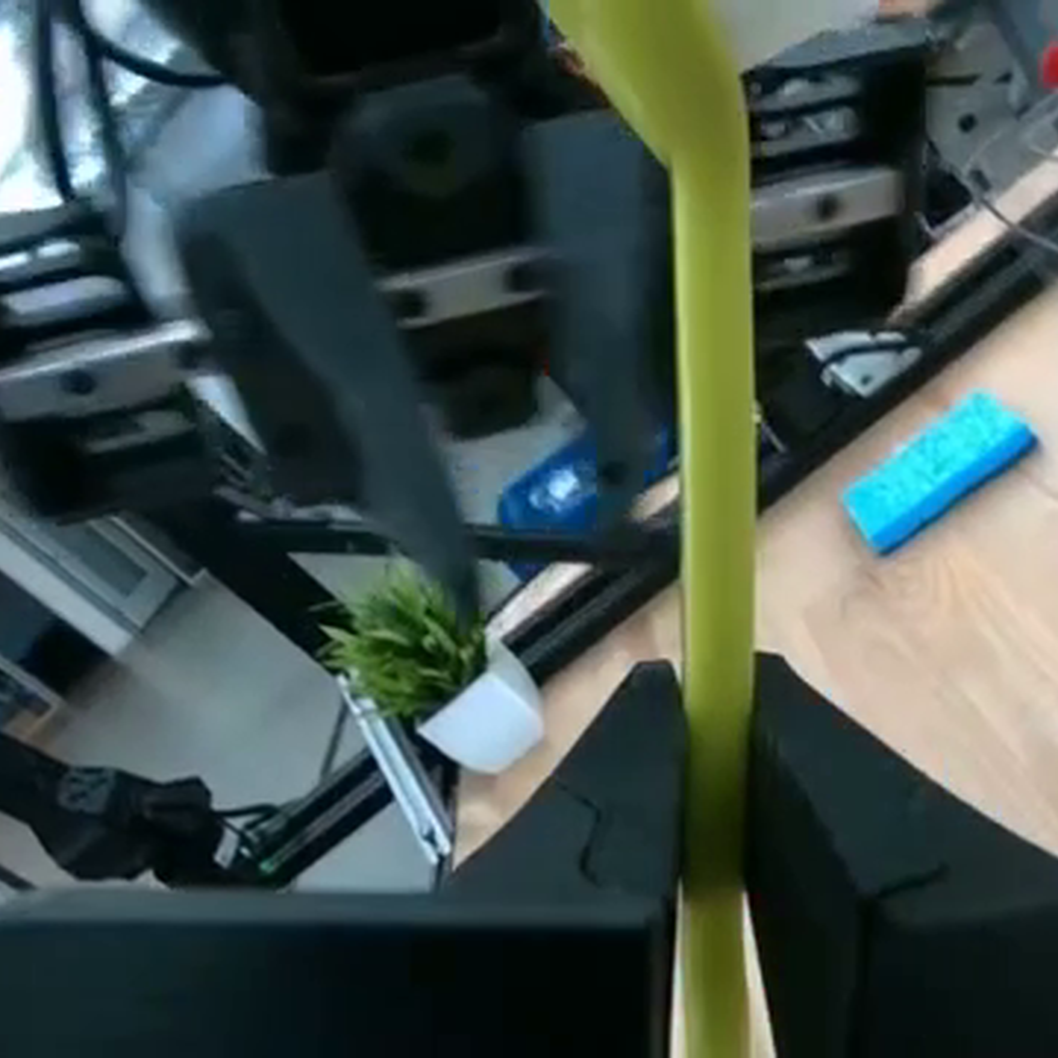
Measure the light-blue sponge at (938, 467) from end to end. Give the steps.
Real size ≈ 10.3 cm
Opposite edges: (858, 528), (1011, 413)
Apparent size = √((1011 - 858)² + (528 - 413)²) = 191 px
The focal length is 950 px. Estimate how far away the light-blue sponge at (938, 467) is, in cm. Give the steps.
Depth = focal length × real size / apparent size = 950 × 10.3 / 191 = 51.2 cm
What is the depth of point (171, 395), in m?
0.182
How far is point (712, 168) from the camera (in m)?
0.078
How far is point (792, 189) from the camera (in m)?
0.175
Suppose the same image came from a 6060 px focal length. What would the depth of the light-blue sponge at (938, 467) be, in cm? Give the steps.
Depth = focal length × real size / apparent size = 6060 × 10.3 / 191 = 326.8 cm
